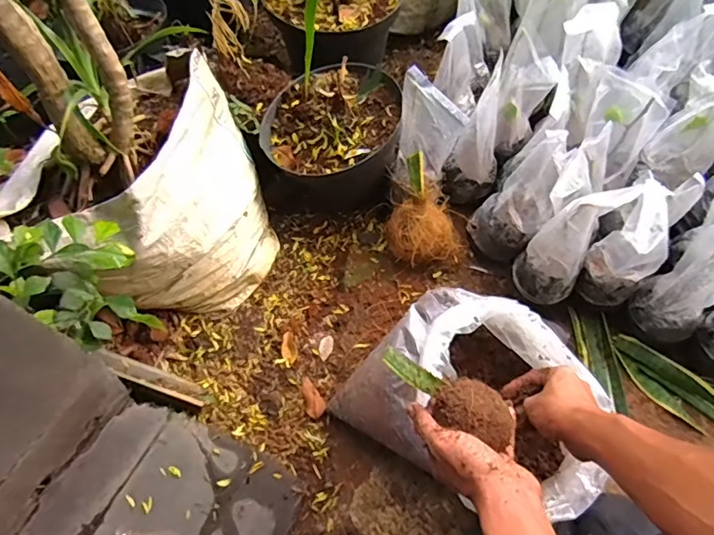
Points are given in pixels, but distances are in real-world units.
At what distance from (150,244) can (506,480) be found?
1.652 feet

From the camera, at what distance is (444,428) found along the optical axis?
444 millimetres

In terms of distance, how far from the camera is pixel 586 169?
65.1 centimetres

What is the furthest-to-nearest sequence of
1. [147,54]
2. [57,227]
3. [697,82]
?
[147,54] > [697,82] > [57,227]

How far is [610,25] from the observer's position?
75.3cm

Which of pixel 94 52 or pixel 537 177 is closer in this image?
pixel 94 52

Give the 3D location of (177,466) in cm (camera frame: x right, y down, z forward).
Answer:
(-23.6, 26.2, 65.3)

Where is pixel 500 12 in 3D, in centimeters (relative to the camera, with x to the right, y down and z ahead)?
(26.7, -47.3, 92.2)

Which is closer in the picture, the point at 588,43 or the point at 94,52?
the point at 94,52

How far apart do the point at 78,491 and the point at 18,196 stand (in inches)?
15.43

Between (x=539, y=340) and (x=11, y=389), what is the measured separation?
577 millimetres

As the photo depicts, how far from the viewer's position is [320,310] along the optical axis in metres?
0.80

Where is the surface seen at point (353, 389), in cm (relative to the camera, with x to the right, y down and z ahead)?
(-0.4, 16.7, 68.1)

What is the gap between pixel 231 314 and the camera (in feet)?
2.59

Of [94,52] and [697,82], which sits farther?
[697,82]

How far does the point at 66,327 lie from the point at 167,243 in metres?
0.16

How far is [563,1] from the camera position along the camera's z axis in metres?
0.76

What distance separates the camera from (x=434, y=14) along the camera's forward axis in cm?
111.1

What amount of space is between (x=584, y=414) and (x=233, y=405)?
0.48 metres

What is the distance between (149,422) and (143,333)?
0.18 m

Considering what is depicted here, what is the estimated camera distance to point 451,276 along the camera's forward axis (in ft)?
2.65

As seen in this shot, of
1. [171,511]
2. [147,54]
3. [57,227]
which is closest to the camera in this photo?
[57,227]

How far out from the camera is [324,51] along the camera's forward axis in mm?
1045
